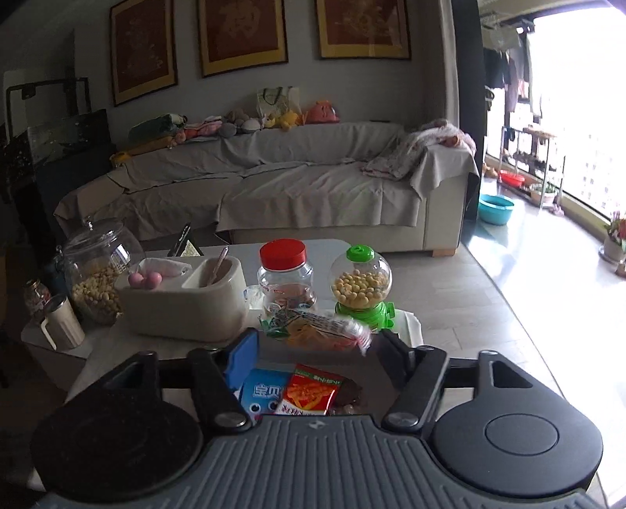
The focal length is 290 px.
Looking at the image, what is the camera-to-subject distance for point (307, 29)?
161.9 cm

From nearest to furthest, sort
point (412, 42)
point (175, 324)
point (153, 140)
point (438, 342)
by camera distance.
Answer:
point (175, 324) < point (438, 342) < point (412, 42) < point (153, 140)

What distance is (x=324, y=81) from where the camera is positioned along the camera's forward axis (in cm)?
182.1

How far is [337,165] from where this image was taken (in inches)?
69.90

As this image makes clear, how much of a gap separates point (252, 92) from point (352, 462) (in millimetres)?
2303

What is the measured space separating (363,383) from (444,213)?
1358 mm

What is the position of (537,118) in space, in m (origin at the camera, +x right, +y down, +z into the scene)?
(2.338, -1.549, 2.102)

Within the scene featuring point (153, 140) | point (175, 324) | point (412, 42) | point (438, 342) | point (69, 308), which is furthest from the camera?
point (153, 140)

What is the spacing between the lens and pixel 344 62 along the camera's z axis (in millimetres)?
1745

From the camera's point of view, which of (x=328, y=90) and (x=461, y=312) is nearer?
(x=461, y=312)

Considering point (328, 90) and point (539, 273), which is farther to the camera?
point (328, 90)

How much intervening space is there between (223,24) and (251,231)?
1.707 meters

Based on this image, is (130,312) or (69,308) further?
(69,308)

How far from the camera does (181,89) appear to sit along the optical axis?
6.009 feet

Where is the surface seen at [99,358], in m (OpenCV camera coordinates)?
(-0.390, 0.168, 0.394)

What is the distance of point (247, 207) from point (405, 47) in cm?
168.4

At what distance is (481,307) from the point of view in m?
1.217

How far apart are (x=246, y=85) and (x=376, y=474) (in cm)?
233.0

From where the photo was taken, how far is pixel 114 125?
191.8 centimetres

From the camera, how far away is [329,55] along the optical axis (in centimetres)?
171.8

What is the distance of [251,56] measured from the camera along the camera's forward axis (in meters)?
1.723

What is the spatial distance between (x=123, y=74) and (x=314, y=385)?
2.816 metres

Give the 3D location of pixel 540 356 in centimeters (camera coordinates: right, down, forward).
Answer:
(94.6, 38.6, 90.9)
